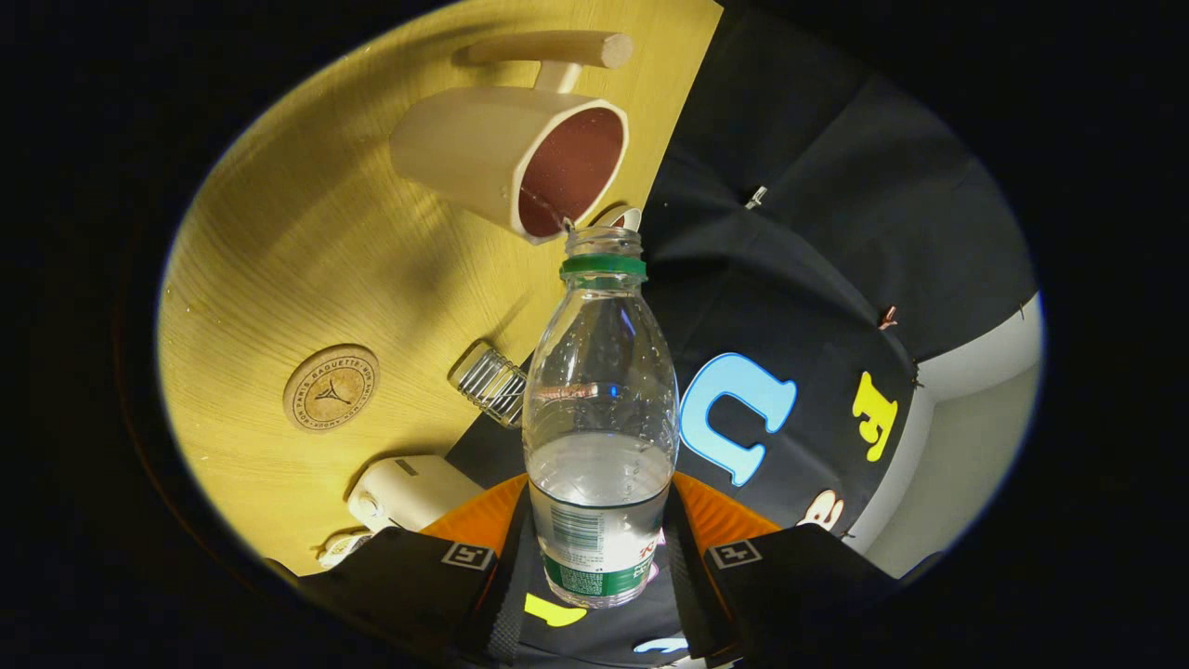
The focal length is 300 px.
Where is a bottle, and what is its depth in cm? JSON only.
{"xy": [600, 393], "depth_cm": 9.6}
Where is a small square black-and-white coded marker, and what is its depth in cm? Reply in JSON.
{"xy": [464, 556], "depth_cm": 5.9}
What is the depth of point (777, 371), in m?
0.776
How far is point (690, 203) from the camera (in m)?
0.882
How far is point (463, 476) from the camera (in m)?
0.435
